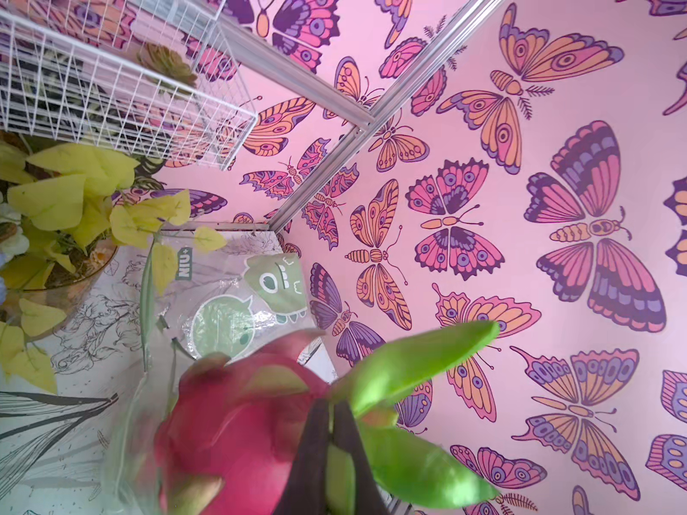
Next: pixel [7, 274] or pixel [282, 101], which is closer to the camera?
Looks like pixel [7, 274].
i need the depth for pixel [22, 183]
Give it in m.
The depth is 0.262 meters.
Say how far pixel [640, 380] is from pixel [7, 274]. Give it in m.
About 0.865 meters, straight-line.
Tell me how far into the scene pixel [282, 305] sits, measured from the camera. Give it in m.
It's roughly 0.563 meters from the lens.
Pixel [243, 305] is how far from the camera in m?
I'd say 0.508 meters.
